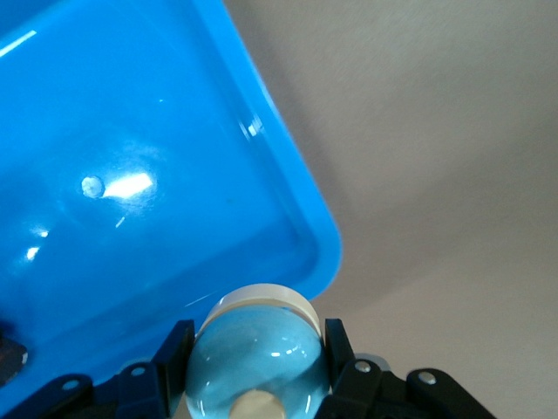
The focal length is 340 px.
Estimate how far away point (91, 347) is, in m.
0.261
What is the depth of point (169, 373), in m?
0.120
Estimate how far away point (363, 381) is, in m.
0.104
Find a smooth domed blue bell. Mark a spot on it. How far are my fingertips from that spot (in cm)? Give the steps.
Where the fingertips would meet: at (258, 333), depth: about 16.4 cm
Smooth domed blue bell: at (256, 362), depth: about 11.5 cm
Ahead = object depth - fingertip depth = 11.5 - 16.4 = -4.9 cm
Right of the fingertips: about 0.3 cm
Down from the fingertips: about -0.8 cm
Distance = sqrt(ahead^2 + right^2 + down^2) = sqrt((-4.9)^2 + 0.3^2 + (-0.8)^2) = 5.0 cm
